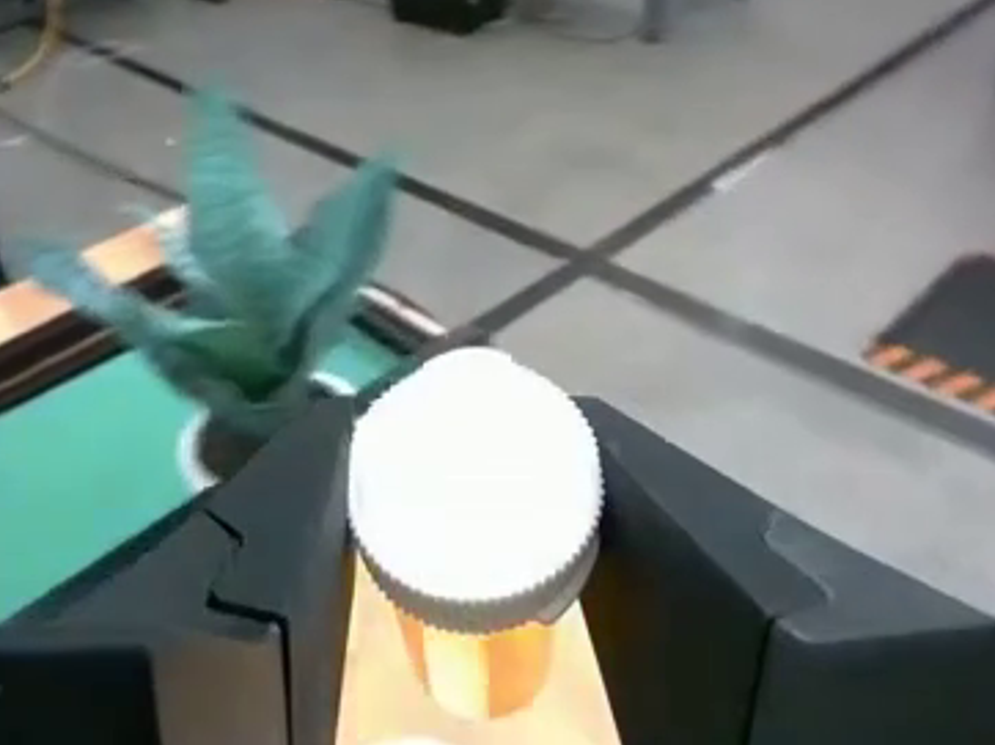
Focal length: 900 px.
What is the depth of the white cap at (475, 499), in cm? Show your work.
Physical size ≈ 2.8 cm
Opposite edges: (475, 347), (475, 630)
Size in pixels = 630 - 347 = 283 px
Depth = focal length · physical size / size in pixels = 900 · 2.8 / 283 = 8.9 cm
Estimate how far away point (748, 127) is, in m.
2.67
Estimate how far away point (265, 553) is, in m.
0.07
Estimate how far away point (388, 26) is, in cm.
386.0
